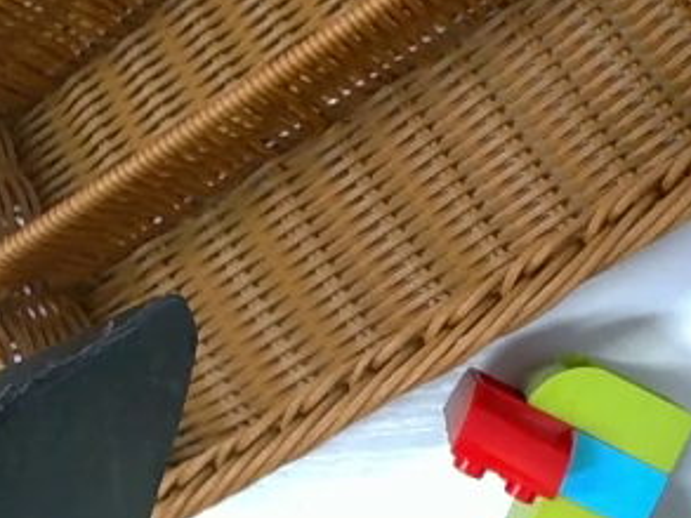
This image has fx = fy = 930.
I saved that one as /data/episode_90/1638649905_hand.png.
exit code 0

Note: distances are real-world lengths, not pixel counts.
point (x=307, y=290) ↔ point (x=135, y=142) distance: 4 in
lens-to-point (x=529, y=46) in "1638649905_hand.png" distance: 12 in
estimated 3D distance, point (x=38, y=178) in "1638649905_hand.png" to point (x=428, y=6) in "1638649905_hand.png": 7 in
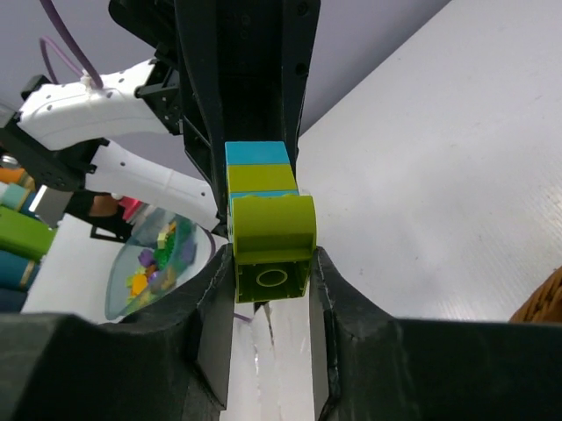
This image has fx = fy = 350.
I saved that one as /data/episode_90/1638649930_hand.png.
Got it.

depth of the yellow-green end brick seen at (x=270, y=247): 5 in
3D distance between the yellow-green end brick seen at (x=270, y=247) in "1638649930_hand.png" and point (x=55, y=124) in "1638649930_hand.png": 15 in
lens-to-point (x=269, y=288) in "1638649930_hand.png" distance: 6 in
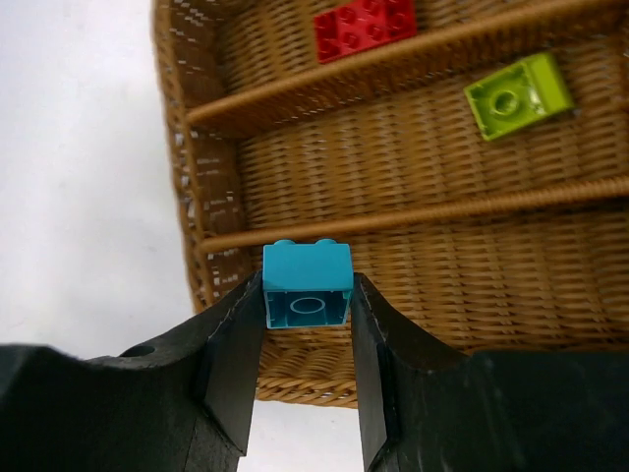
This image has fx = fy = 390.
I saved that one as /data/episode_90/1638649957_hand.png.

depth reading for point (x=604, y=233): 8 in
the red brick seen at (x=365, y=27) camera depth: 9 in
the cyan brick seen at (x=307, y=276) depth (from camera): 5 in
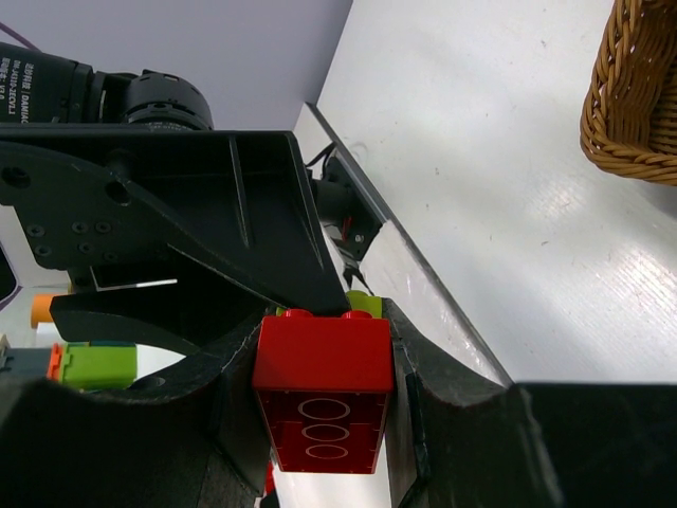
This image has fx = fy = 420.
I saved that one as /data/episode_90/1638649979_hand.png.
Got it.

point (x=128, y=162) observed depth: 6 in
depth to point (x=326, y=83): 30 in
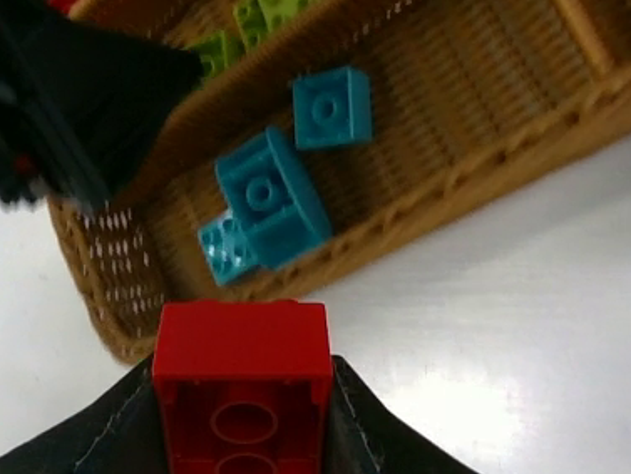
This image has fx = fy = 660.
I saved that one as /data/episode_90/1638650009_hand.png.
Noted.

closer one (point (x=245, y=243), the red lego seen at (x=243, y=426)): the red lego seen at (x=243, y=426)
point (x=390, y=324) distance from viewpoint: 13 in
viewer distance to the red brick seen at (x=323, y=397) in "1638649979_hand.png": 4 in
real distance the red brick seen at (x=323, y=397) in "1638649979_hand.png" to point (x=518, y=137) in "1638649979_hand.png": 14 in
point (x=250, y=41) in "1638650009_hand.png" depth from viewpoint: 13 in
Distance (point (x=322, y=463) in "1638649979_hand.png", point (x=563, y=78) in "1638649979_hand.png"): 14 in
